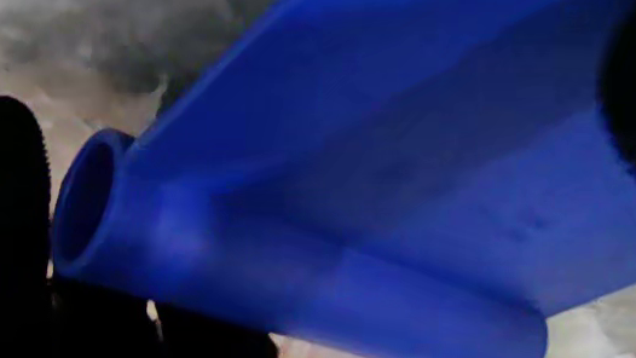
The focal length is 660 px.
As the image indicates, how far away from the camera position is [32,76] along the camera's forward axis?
0.118 meters

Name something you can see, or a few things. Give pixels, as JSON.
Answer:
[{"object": "scraper", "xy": [422, 130]}]

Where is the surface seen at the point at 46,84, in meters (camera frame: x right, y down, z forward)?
(-0.052, -0.018, 0.120)

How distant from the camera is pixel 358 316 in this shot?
0.131 m

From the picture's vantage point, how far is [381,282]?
0.436 ft

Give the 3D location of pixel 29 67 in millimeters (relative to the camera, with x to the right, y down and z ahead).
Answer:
(-53, -20, 114)

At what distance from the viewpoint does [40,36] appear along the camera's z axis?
10.6 centimetres

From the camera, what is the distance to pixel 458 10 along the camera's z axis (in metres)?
0.078

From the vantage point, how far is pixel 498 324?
155 mm

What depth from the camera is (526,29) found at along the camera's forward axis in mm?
82

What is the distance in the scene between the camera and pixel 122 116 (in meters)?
0.133
